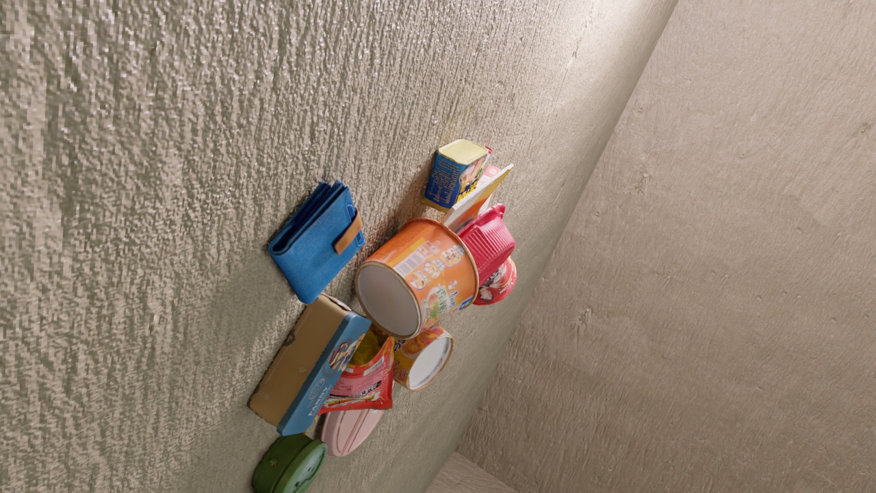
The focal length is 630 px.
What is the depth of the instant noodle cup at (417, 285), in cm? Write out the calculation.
Endpoints: (373, 323), (463, 241)
Physical span: about 16.7 cm
Apparent span = sqrt((463 - 373)^2 + (323 - 241)^2) = 122 px
Depth = focal length * physical span / apparent span = 630 * 16.7 / 122 = 86.2 cm
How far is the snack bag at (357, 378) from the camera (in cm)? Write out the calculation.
Endpoints: (373, 325), (319, 415)
Physical span: about 15.5 cm
Apparent span = sqrt((373 - 319)^2 + (415 - 325)^2) = 105 px
Depth = focal length * physical span / apparent span = 630 * 15.5 / 105 = 93.0 cm
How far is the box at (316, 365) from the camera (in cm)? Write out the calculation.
Endpoints: (344, 303), (271, 424)
Physical span: about 17.7 cm
Apparent span = sqrt((344 - 271)^2 + (424 - 303)^2) = 141 px
Depth = focal length * physical span / apparent span = 630 * 17.7 / 141 = 79.1 cm
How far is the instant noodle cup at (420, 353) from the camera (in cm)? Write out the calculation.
Endpoints: (424, 330), (423, 388)
Physical span: about 9.3 cm
Apparent span = sqrt((424 - 423)^2 + (388 - 330)^2) = 58 px
Depth = focal length * physical span / apparent span = 630 * 9.3 / 58 = 101.0 cm
